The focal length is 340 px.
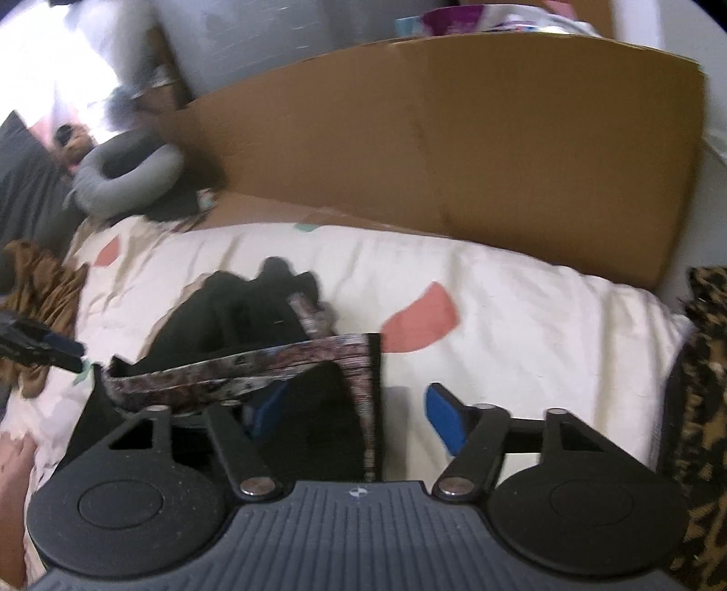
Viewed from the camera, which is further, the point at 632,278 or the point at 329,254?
the point at 329,254

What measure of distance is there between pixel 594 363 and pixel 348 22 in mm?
444

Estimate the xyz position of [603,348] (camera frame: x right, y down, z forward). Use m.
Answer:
(0.166, 0.027, 0.186)

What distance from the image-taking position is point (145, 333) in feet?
1.17

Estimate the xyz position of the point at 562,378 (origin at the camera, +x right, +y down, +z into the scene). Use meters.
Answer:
(0.134, 0.046, 0.192)

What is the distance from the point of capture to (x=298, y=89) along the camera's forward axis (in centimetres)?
33.9

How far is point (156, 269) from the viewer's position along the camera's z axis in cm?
46.4

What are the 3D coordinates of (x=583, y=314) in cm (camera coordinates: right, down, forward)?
(16.4, 0.4, 20.9)

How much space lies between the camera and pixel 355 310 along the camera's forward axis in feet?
0.98

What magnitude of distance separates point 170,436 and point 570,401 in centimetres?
21.3

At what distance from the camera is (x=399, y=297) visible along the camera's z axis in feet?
0.96

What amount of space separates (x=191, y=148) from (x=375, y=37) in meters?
0.48

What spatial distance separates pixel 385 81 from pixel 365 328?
0.22 metres

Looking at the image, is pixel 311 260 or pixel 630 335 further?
pixel 311 260

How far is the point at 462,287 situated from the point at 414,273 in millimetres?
49

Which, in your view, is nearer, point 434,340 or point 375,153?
point 434,340

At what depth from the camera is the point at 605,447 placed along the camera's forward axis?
6.1cm

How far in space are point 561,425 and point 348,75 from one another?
339 mm

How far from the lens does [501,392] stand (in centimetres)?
20.6

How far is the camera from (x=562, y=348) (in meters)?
0.20

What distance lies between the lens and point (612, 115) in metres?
0.14

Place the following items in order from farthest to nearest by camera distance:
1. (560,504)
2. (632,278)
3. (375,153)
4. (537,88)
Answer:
(375,153), (632,278), (537,88), (560,504)

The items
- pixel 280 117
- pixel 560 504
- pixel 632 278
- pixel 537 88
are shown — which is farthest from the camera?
pixel 280 117
